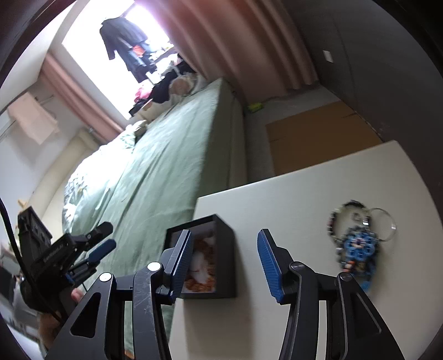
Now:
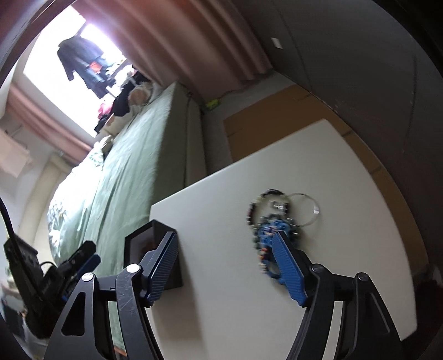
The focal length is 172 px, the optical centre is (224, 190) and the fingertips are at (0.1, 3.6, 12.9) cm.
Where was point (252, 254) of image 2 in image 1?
[334, 267]
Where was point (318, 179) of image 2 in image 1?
[394, 197]
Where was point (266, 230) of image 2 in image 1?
[353, 242]
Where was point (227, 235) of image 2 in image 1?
[303, 243]
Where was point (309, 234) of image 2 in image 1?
[386, 249]
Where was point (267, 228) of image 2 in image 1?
[354, 240]
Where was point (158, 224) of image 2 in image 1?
[219, 220]
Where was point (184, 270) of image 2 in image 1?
[241, 278]
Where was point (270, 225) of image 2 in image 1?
[357, 237]
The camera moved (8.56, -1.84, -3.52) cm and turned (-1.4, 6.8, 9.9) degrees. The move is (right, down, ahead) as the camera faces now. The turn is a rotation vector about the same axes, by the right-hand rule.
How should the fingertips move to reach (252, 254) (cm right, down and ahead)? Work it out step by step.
In image 1: (334, 267)
Lens distortion: too large to triangulate
Estimated depth: about 21.3 cm
Right of the camera: about 3.8 cm
Down from the camera: about 8.5 cm
Offset = (right, down, depth) - fingertips = (3.8, 8.5, 21.3) - (0.1, 3.6, 12.9) = (3.7, 4.9, 8.4) cm
Between the fingers? no
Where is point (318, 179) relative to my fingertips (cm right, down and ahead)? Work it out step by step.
In image 1: (394, 197)
Lens distortion: too large to triangulate
Estimated depth: about 20.8 cm
Right of the camera: about 12.9 cm
Down from the camera: about -1.6 cm
Offset = (right, down, depth) - fingertips = (12.9, -1.6, 20.8) - (0.1, 3.6, 12.9) = (12.8, -5.2, 7.9) cm
Between the fingers? no
